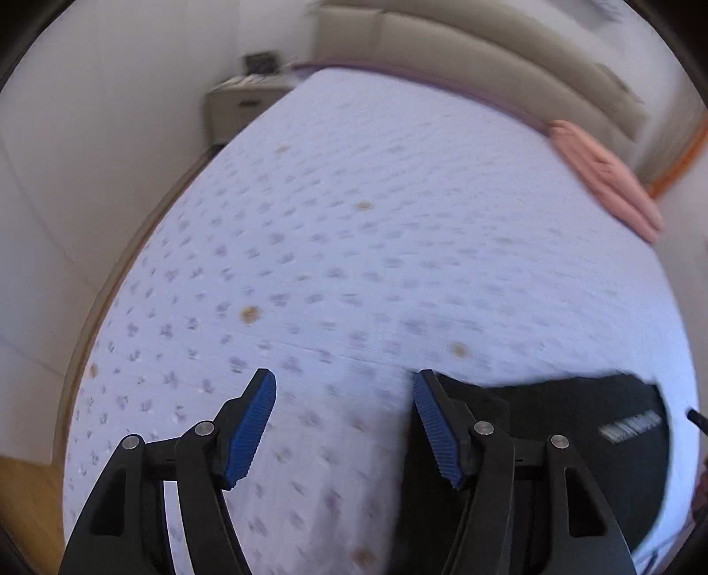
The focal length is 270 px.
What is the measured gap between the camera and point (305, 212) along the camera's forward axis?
420mm

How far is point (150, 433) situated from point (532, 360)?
51.5 centimetres

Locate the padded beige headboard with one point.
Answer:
(486,53)

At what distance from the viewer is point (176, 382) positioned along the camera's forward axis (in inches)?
10.04

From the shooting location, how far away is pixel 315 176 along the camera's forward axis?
47.7 cm

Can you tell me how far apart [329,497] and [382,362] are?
0.532 ft

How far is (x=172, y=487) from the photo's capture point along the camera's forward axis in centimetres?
17.7

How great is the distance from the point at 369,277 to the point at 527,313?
270 millimetres

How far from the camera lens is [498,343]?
347mm

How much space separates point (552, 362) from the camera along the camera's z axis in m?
0.344

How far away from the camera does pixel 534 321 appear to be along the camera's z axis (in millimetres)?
379

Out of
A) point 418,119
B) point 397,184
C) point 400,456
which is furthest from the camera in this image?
point 418,119

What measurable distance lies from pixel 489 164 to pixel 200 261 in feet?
2.513

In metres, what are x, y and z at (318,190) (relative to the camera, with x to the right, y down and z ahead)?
(-0.061, -0.193, 0.455)

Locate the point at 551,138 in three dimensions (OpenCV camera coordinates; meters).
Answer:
(1.094, -0.886, 1.004)

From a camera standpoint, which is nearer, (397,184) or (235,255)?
(235,255)

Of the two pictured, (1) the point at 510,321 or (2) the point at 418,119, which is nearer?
(1) the point at 510,321

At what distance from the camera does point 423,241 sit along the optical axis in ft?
1.396
